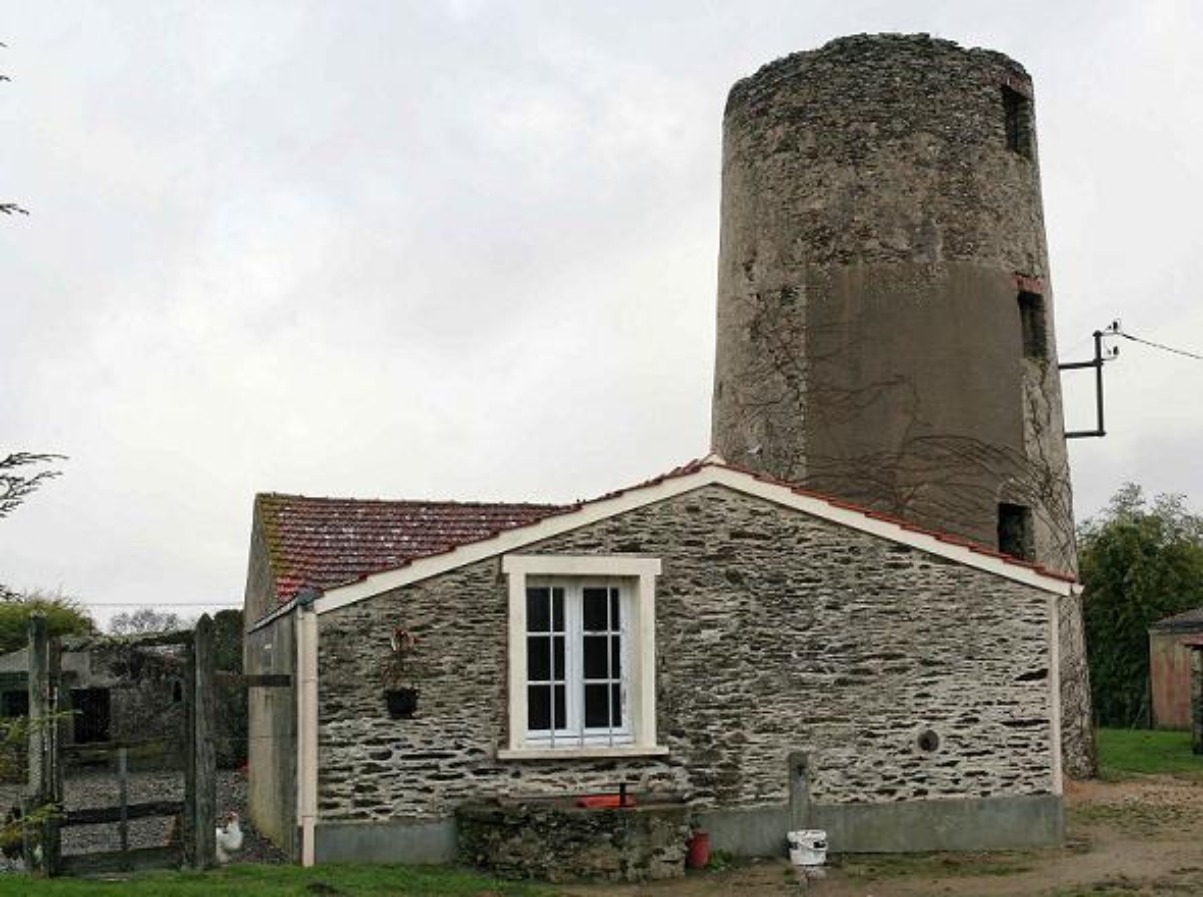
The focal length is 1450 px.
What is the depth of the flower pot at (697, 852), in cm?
1325.0
